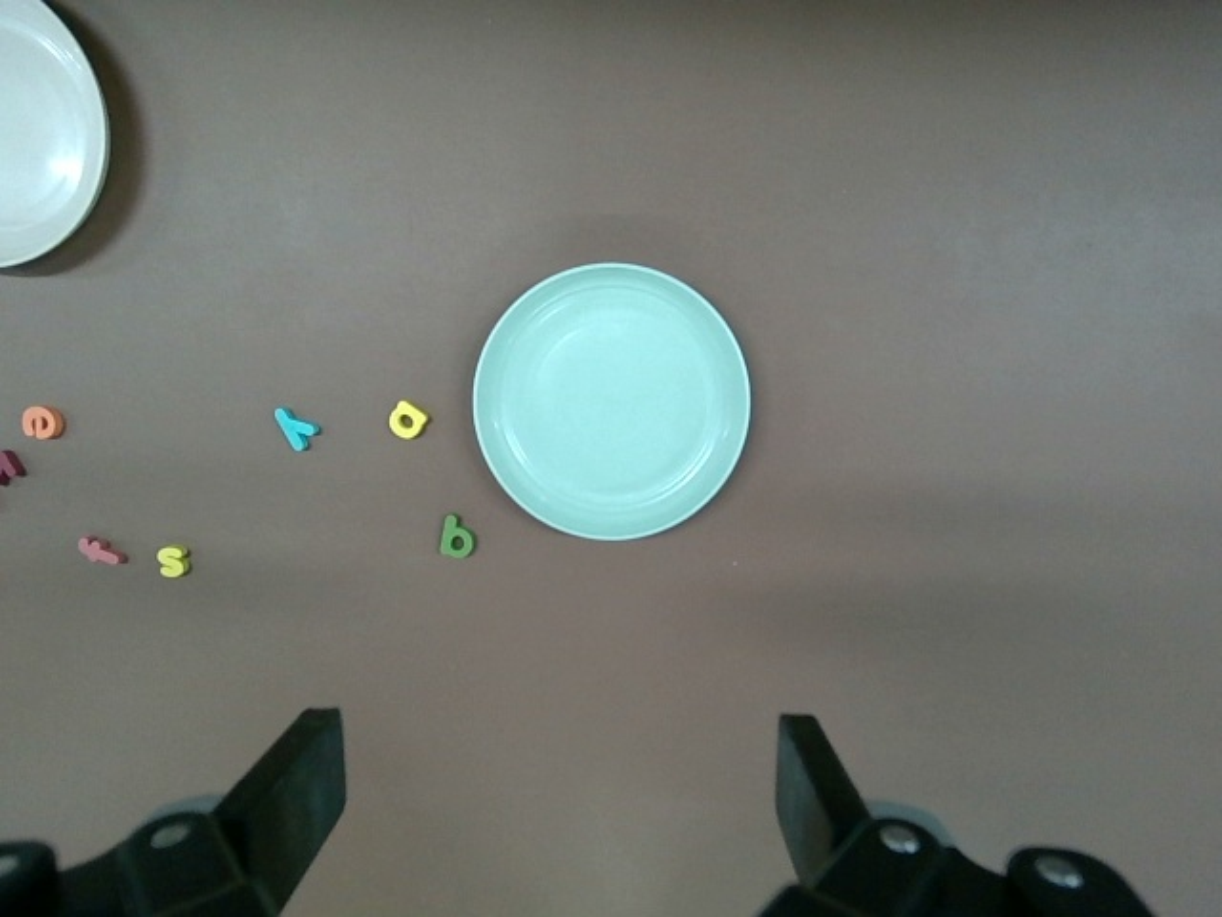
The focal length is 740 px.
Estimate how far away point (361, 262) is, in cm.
54.4
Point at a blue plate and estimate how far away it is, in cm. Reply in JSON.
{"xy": [613, 390], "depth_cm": 54.6}
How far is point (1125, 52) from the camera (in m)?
0.504
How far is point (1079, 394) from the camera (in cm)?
54.3
